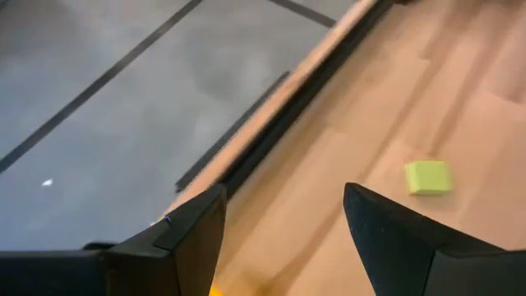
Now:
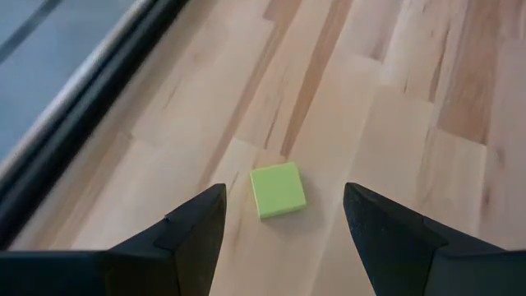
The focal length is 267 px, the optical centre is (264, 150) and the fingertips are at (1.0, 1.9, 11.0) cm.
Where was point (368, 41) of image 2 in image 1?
[508, 87]
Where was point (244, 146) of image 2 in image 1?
[401, 145]
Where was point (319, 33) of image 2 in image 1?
[465, 75]
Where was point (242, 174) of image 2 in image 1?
[398, 163]
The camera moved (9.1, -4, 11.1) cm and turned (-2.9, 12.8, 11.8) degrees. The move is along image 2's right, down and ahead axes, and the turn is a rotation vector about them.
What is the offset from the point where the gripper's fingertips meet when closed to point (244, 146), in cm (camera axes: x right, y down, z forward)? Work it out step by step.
Match in image 1: (401, 145)
Lens distortion: small
With the camera's turn undone = (401, 145) rotated by (2.9, -12.8, -11.8) degrees = (328, 112)
Disparity in x = 328 - 244 = 84 px
Pixels from centre = 328 - 264 = 64 px
Depth = (focal length · move right - pixels from centre · move ahead) / disparity = (267 · 9.1 - 64 · 11.1) / 84 = (2429.7 - 710.4) / 84 = 1719.3 / 84 = 20.5 cm
Right of the camera = (x - centre x) · depth / focal length = (244 - 264) · 20.5 / 267 = -1.5 cm
Down from the camera = (y - centre y) · depth / focal length = (146 - 150) · 20.5 / 267 = -0.3 cm
Offset = (right, down, depth) - fingertips = (-1.5, -0.3, 20.5) - (1.0, 1.9, 11.0) = (-2.5, -2.2, 9.5) cm
Between the fingers? no
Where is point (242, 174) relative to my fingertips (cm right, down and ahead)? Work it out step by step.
Match in image 1: (398, 163)
Lens distortion: small
With the camera's turn undone = (398, 163) rotated by (2.9, -12.8, -11.8) degrees = (329, 129)
Disparity in x = 329 - 242 = 87 px
Pixels from centre = 329 - 264 = 65 px
Depth = (focal length · move right - pixels from centre · move ahead) / disparity = (267 · 9.1 - 65 · 11.1) / 87 = (2429.7 - 721.5) / 87 = 1708.2 / 87 = 19.6 cm
Right of the camera = (x - centre x) · depth / focal length = (242 - 264) · 19.6 / 267 = -1.6 cm
Down from the camera = (y - centre y) · depth / focal length = (174 - 150) · 19.6 / 267 = 1.8 cm
Offset = (right, down, depth) - fingertips = (-1.6, 1.8, 19.6) - (1.0, 1.9, 11.0) = (-2.6, -0.1, 8.6) cm
Between the fingers? no
